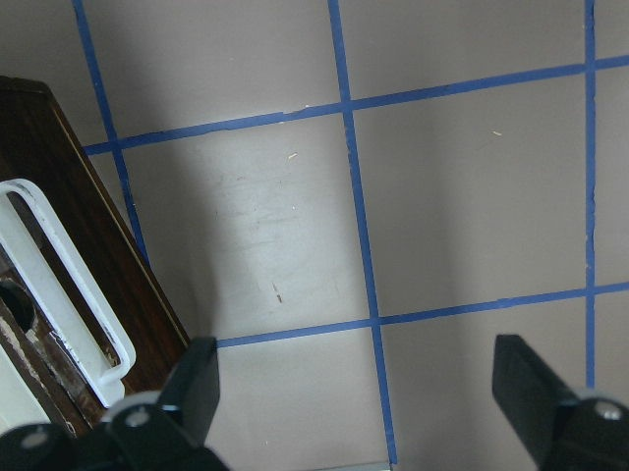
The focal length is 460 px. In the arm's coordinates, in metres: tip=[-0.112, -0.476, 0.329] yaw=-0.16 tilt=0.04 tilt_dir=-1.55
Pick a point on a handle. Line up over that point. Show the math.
Handle: at (103, 378)
Spot straight below the gripper: (338, 195)
Offset right in the picture ~ -0.182 m
Offset up in the picture ~ -0.110 m
Picture right, in the arm's axes = (cos(yaw), sin(yaw)) = (cos(-0.16), sin(-0.16)) = (0.987, -0.159)
Picture up, in the arm's axes = (-sin(yaw), cos(yaw)) = (0.159, 0.987)
Move = offset right * picture right + offset up * picture up = -0.182 * (0.987, -0.159) + (-0.110) * (0.159, 0.987) = (-0.197, -0.080) m
New position = tip + move = (-0.112, -0.476) + (-0.197, -0.080) = (-0.309, -0.556) m
Length of the move = sqrt((-0.197)**2 + (-0.080)**2) = 0.213 m
Already lined up (within 0.02 m)? 0.213 >= 0.02, so no
